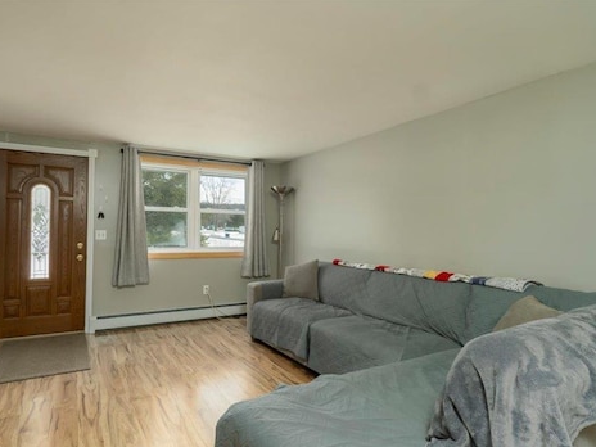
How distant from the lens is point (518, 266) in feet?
8.39

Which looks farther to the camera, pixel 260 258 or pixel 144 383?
pixel 260 258

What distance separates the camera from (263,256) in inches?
191

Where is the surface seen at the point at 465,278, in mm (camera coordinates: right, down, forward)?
(1239, 409, 2677)

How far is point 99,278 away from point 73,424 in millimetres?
2143

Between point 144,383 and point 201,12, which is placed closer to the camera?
point 201,12

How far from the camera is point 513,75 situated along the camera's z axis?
2363 mm

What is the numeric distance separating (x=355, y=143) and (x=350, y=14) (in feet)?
7.55

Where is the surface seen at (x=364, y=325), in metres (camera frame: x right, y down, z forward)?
(0.52, 0.82, 2.80)

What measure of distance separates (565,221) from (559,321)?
1.30 m

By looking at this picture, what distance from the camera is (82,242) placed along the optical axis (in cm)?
374

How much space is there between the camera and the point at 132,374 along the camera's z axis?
276cm

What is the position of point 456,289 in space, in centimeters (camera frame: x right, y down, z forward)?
(115, 49, 263)

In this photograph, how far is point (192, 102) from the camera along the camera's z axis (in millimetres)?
2662

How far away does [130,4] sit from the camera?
59.3 inches

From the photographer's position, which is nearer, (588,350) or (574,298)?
(588,350)

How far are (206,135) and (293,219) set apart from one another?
1.84m

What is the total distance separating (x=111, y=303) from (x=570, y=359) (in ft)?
13.7

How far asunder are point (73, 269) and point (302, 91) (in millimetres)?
3210

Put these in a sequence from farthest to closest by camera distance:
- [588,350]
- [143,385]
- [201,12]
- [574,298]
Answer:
[143,385]
[574,298]
[201,12]
[588,350]

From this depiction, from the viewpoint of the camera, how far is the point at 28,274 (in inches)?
137

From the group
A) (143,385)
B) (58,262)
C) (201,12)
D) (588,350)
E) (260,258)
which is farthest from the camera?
(260,258)

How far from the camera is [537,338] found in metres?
1.12
